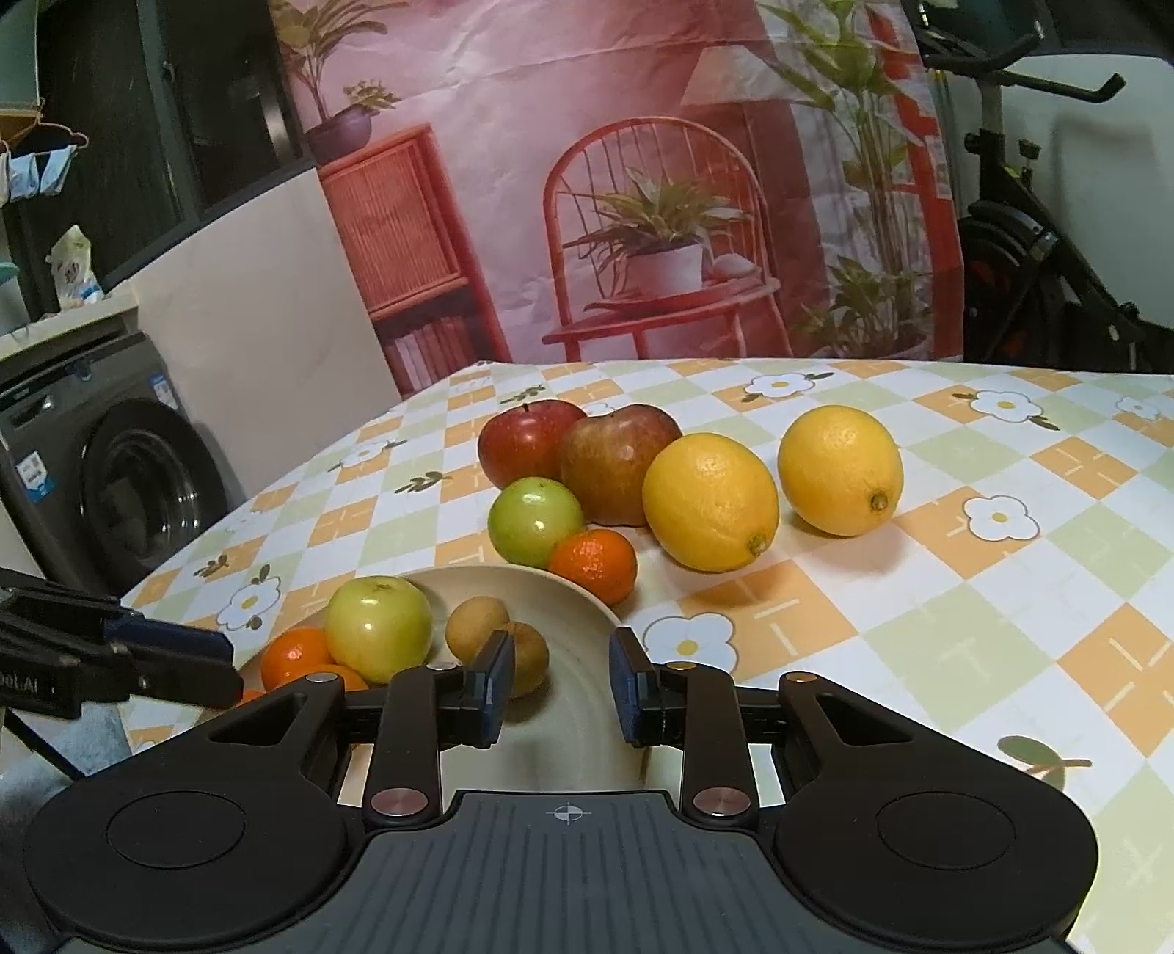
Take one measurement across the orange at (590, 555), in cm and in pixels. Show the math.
Physical span ~ 3.5 cm
Edges: (563, 540), (635, 581)
Apparent span = sqrt((635 - 563)**2 + (581 - 540)**2) = 83 px
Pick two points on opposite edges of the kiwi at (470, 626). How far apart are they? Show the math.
Physical span ~ 2.7 cm
Edges: (450, 649), (497, 598)
Apparent span = sqrt((497 - 450)**2 + (649 - 598)**2) = 69 px
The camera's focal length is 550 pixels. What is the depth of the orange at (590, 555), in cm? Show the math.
Depth = focal length * physical span / apparent span = 550 * 3.5 / 83 = 23.2 cm
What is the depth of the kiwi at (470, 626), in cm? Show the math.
Depth = focal length * physical span / apparent span = 550 * 2.7 / 69 = 21.5 cm
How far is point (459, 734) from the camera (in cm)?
9.7
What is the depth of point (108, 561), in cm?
79.4
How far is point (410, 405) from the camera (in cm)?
65.4
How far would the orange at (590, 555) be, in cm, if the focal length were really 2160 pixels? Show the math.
Depth = focal length * physical span / apparent span = 2160 * 3.5 / 83 = 91.1 cm
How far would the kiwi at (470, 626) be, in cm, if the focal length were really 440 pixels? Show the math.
Depth = focal length * physical span / apparent span = 440 * 2.7 / 69 = 17.2 cm
